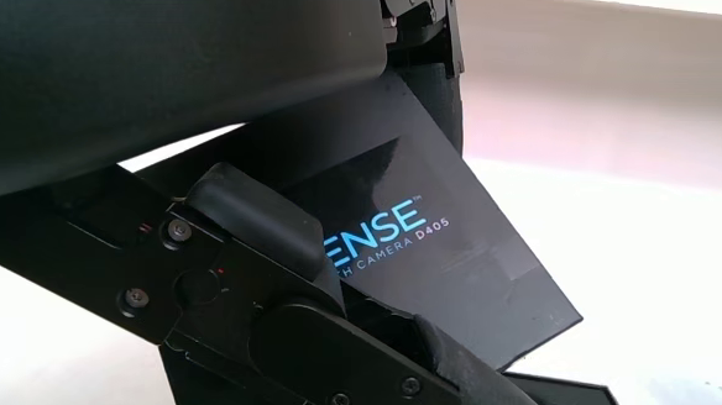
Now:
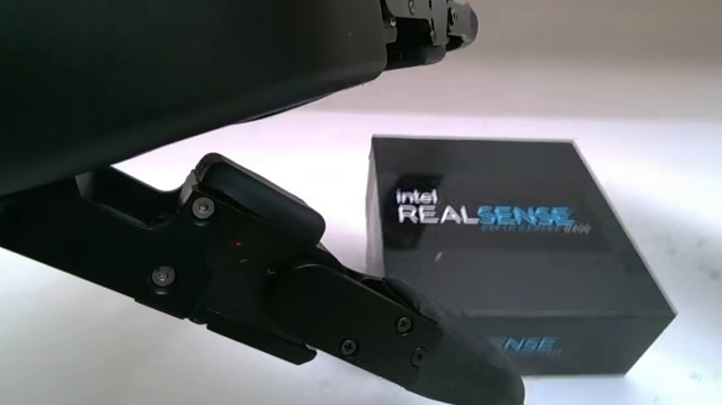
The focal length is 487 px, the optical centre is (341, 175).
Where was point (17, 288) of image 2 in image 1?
out of view
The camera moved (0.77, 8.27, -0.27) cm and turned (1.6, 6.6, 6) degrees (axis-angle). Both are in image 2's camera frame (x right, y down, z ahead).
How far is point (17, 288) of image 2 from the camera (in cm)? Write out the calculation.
Same point in image 1: out of view, so can't triangulate
Estimated depth ≈ 21.1 cm
